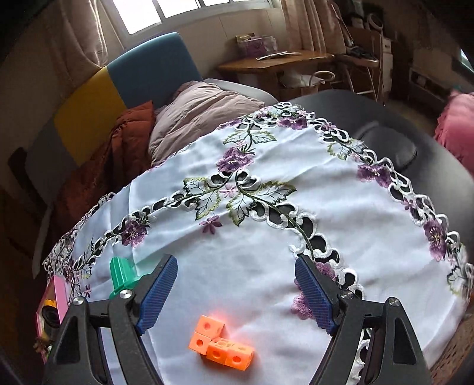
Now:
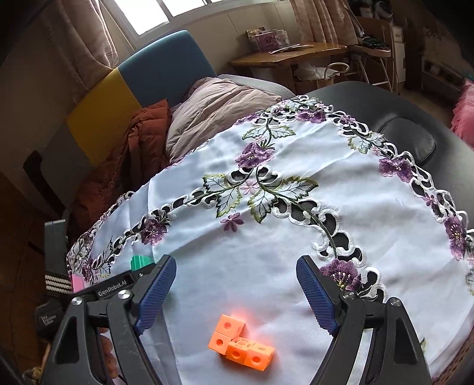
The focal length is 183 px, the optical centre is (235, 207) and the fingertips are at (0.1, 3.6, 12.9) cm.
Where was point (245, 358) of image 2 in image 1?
[226, 358]
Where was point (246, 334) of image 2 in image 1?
[225, 335]
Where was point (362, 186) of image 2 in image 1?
[340, 191]
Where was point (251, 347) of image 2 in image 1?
[231, 347]
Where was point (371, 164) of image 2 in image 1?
[350, 170]
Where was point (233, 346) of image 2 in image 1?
[213, 346]
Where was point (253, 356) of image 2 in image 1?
[233, 356]
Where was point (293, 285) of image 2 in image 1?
[271, 286]
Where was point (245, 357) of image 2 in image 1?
[226, 357]
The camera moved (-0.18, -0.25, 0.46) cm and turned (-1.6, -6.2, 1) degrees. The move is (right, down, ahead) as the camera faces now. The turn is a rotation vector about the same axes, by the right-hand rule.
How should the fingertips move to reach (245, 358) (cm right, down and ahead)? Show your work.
Same point in image 1: (226, 358)
Lens distortion: too large to triangulate
Depth ≈ 12.1 cm
Right of the camera ≈ 0.9 cm
Down from the camera ≈ 13.5 cm
From the fingertips = (right, down, depth) − fingertips = (0.9, 13.5, 12.1) − (0.1, 3.6, 12.9) = (0.8, 9.9, -0.8) cm
Would closing now pinch that exact spot? no
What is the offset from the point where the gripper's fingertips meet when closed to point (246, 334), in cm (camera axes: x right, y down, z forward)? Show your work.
Same point in image 1: (225, 335)
Lens distortion: too large to triangulate
Depth ≈ 15.3 cm
Right of the camera ≈ 1.0 cm
Down from the camera ≈ 13.0 cm
From the fingertips = (right, down, depth) − fingertips = (1.0, 13.0, 15.3) − (0.1, 3.6, 12.9) = (0.9, 9.4, 2.4) cm
Would closing now pinch that exact spot? no
